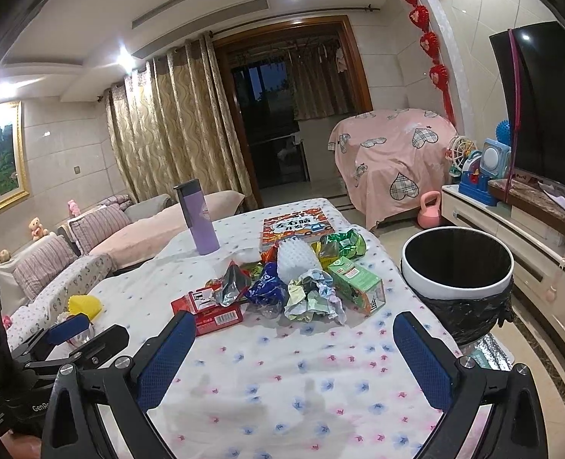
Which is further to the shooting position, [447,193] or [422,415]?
[447,193]

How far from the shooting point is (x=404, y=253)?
0.339 meters

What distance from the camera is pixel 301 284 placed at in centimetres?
30.0

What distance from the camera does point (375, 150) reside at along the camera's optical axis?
1549 mm

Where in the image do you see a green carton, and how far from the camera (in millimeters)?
(355,280), 290 millimeters

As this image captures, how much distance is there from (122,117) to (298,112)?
2514 mm

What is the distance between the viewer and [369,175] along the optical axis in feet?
4.560

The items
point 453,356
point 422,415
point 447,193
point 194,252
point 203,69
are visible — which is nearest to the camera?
point 453,356

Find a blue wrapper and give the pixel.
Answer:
(266, 287)

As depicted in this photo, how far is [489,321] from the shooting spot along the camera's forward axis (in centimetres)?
21.2

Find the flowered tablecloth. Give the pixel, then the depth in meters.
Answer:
[288,401], 0.188 meters

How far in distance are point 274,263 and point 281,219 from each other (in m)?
0.253

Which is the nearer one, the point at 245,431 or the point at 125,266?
the point at 245,431

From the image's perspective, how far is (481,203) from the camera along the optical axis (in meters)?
0.852

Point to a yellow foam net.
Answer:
(83, 306)

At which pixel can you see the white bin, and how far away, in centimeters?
(457, 264), 36.5 centimeters

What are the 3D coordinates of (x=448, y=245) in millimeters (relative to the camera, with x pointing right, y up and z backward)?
(321, -27, -372)

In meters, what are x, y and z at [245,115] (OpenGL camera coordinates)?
(-0.604, 1.827, -3.416)

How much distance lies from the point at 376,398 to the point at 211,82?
257.3 centimetres

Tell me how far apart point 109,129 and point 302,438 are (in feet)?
10.787

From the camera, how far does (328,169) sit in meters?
3.552

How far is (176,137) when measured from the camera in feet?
7.284

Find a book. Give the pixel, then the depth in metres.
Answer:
[296,224], 0.565 metres
